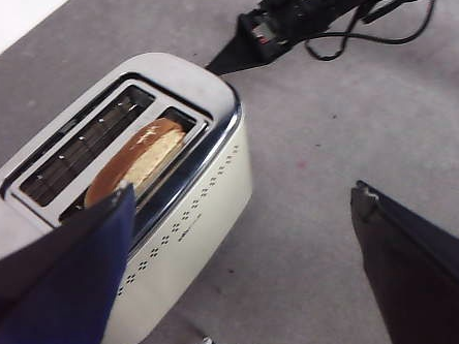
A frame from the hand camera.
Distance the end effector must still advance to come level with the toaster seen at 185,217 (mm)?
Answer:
About 239 mm.
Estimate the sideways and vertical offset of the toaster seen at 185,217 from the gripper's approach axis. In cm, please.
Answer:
Move the gripper 5 cm left and 17 cm down.
